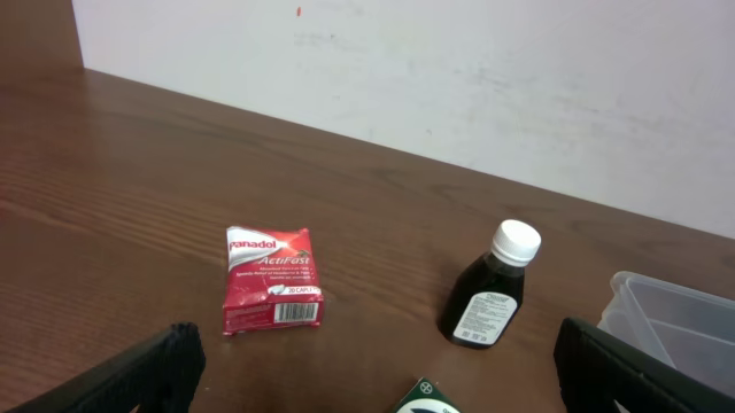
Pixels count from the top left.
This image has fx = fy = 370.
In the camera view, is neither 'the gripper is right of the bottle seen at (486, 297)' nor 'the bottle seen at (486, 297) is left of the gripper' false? No
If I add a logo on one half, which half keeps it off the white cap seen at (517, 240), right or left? Left
